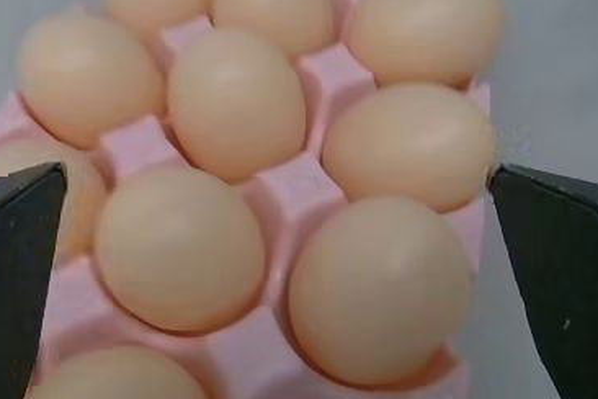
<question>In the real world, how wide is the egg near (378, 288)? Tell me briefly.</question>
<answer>The physical width of the egg near (378, 288) comes out to 4.3 cm.</answer>
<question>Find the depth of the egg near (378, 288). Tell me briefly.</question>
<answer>Measured from the camera, the egg near (378, 288) is 13.4 cm away.</answer>
